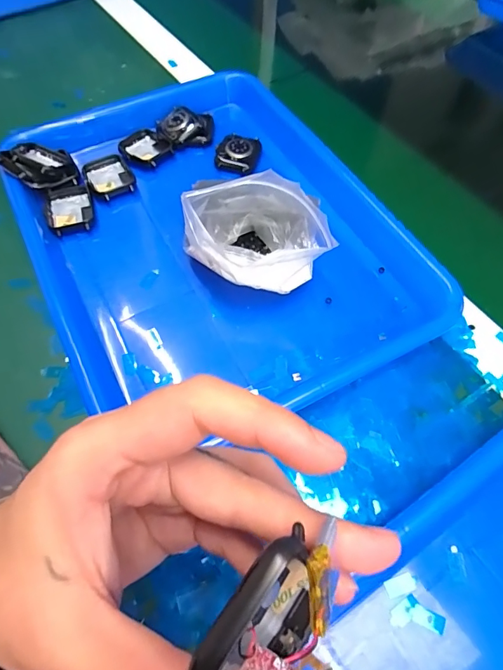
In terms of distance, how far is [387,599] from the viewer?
220 mm

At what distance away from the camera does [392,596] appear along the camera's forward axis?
220 mm

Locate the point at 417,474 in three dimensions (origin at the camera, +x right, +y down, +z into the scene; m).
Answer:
(0.098, 0.082, 0.255)

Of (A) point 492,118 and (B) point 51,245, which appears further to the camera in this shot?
(A) point 492,118

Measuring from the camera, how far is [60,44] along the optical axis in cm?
50.2

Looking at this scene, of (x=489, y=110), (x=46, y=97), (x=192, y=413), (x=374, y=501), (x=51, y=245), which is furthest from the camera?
(x=489, y=110)

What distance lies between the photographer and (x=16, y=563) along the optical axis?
0.13 m

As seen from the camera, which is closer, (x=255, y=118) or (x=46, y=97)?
(x=255, y=118)

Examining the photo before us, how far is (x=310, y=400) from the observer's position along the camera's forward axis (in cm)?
25.5

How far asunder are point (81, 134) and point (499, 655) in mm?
473

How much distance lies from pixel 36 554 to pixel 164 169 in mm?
333

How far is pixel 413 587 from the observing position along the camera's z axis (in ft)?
0.73

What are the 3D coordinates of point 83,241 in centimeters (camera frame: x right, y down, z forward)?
(-13.6, -7.6, 34.8)

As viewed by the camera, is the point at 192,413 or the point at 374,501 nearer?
the point at 192,413

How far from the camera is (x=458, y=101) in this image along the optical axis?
164.0 cm

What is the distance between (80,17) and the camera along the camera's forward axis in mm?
531

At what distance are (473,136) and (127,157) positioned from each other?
5.968 ft

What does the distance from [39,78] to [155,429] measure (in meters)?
0.50

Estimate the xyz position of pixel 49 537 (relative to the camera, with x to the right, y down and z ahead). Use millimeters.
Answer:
(-60, 60, 128)

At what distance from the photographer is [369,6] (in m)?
0.71

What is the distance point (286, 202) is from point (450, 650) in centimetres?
28.2

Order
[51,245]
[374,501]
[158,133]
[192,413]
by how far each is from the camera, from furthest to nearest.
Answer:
[158,133], [51,245], [374,501], [192,413]

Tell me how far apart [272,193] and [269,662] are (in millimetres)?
280
